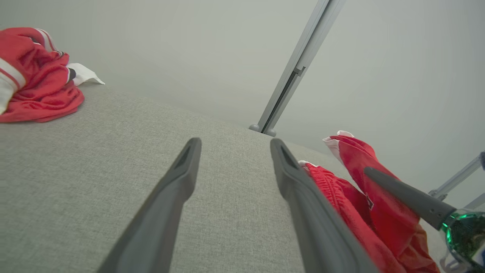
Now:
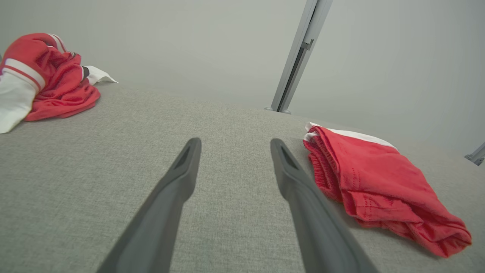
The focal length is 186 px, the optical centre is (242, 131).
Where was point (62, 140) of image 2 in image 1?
[36, 150]
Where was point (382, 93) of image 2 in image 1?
[362, 125]
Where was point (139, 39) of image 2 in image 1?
[133, 40]
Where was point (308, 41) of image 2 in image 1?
[300, 68]
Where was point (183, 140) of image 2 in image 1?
[167, 161]
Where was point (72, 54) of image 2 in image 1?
[59, 53]
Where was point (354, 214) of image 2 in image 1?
hidden
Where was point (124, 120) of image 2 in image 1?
[107, 131]
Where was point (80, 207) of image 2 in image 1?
[49, 231]
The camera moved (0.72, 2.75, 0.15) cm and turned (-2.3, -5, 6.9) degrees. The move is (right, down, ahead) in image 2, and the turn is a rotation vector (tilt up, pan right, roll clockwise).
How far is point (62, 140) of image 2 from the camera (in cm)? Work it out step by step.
Same point in image 1: (36, 150)
Lens distortion: too large to triangulate
Depth ≈ 21.1 cm
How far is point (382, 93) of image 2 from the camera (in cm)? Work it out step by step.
Same point in image 1: (362, 125)
Lens distortion: small
Without the rotation = (362, 125) rotated by (2.3, 5, -6.9) degrees = (385, 101)
Disparity in y = 101 - 93 = 8 px, too small to triangulate
Depth ≈ 69.2 cm
